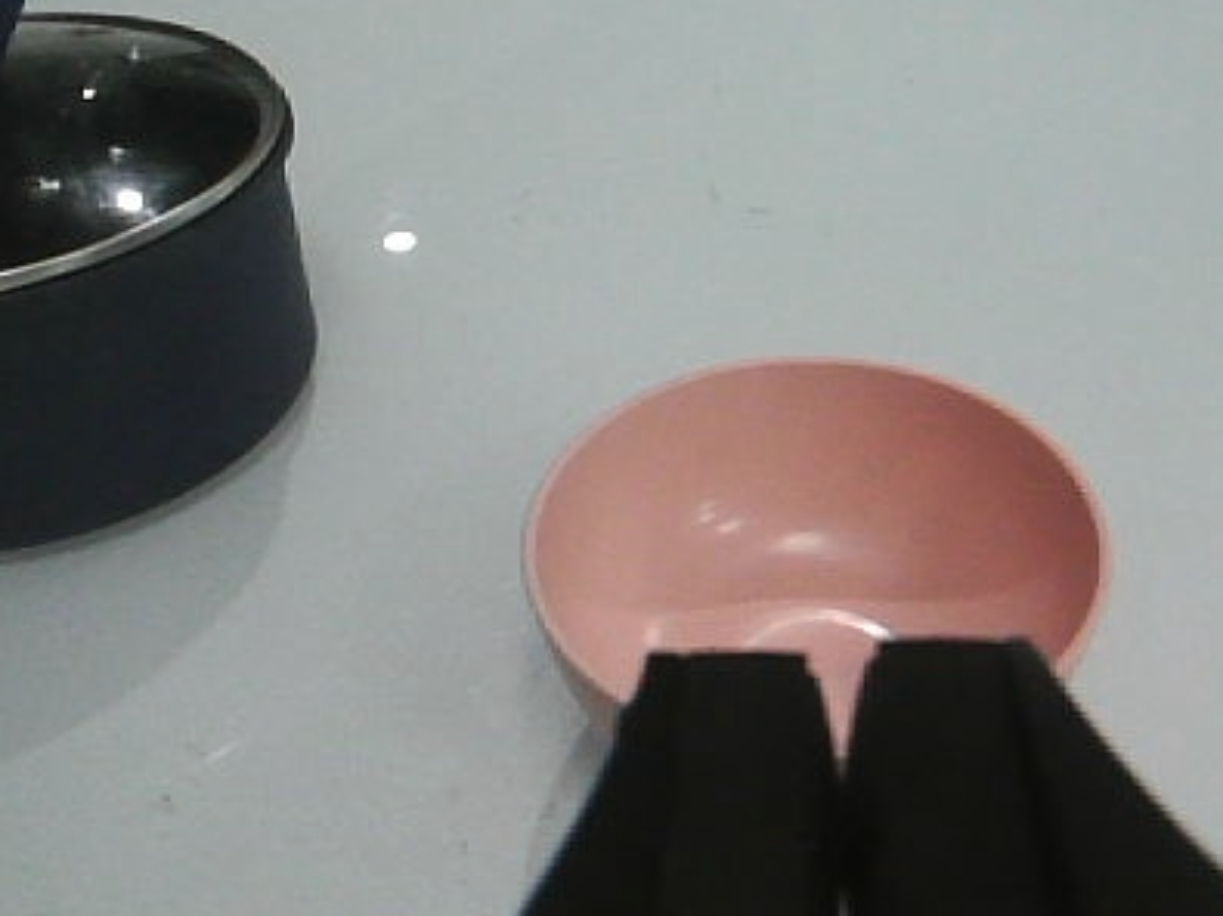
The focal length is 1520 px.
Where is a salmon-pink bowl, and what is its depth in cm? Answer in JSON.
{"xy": [791, 505], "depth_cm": 40.9}
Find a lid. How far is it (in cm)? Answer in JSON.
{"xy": [116, 131], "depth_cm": 44.7}
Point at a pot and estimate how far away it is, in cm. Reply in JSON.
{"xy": [66, 304], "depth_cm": 38.5}
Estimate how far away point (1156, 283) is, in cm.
54.4
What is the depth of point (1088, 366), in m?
0.503
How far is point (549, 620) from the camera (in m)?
0.326
